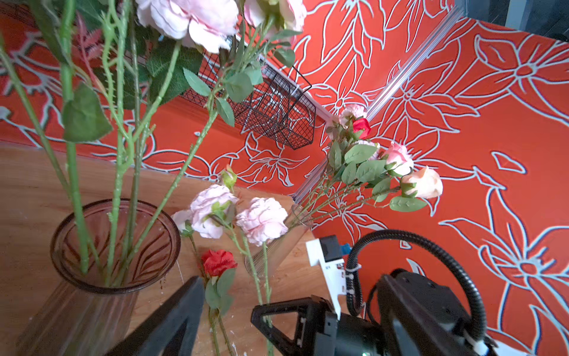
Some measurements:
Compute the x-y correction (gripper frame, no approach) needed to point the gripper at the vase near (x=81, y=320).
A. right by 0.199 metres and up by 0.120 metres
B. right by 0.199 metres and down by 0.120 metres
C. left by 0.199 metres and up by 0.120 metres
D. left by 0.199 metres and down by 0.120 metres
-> D. left by 0.199 metres and down by 0.120 metres
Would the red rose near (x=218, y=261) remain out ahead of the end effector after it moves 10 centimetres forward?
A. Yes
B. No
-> A. Yes
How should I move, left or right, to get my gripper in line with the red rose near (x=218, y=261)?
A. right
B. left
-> B. left
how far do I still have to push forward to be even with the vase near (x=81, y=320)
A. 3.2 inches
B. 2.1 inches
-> B. 2.1 inches
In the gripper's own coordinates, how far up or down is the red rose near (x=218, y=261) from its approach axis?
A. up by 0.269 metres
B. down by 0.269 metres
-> B. down by 0.269 metres
